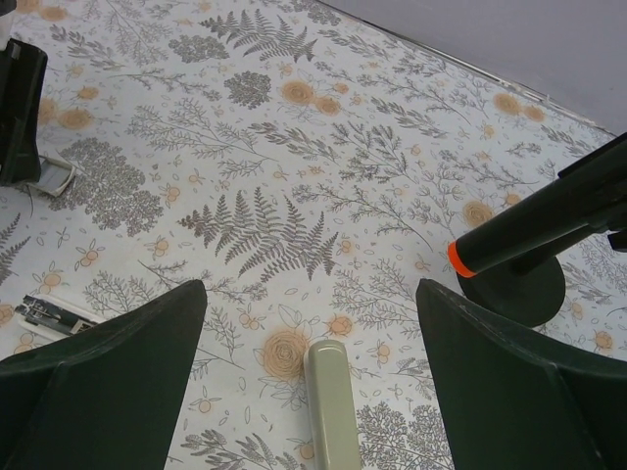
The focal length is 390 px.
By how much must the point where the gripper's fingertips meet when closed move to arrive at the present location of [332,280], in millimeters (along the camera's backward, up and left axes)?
(-222, -21, -19)

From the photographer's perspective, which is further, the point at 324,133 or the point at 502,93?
the point at 502,93

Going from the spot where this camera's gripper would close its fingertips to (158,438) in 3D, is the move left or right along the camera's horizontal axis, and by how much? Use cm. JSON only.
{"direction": "left", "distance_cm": 4.2}

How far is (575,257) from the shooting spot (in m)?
0.429

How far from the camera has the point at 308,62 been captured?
1.649 feet

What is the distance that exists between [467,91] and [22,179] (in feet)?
1.712

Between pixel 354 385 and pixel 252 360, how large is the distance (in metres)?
0.090

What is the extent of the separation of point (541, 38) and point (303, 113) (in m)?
0.342

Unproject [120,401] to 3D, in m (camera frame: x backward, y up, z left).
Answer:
(-0.085, -0.036, 0.043)

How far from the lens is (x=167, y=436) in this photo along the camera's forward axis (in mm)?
112

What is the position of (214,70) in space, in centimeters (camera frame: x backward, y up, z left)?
(-47.0, 20.7, 12.2)

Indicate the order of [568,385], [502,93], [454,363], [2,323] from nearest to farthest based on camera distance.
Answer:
1. [568,385]
2. [454,363]
3. [2,323]
4. [502,93]

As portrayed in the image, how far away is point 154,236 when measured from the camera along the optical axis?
36.3cm

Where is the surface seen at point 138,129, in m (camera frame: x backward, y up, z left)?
(-0.414, 0.119, 0.190)

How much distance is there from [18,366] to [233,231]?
31.3 cm

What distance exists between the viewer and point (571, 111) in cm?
55.5

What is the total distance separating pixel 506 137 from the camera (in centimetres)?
49.7

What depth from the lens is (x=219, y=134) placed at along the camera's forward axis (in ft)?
1.403

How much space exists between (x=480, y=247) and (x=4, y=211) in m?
0.418

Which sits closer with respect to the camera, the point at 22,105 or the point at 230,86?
the point at 22,105

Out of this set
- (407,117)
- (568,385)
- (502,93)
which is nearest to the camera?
(568,385)

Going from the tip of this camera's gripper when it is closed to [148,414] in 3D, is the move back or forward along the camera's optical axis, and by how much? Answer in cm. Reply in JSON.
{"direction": "back", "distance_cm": 5.0}

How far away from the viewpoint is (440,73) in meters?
0.534

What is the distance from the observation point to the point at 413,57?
1.772ft

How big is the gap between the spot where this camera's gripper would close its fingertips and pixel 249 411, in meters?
0.206

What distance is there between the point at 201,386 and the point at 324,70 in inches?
15.82

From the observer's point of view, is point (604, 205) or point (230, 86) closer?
point (604, 205)
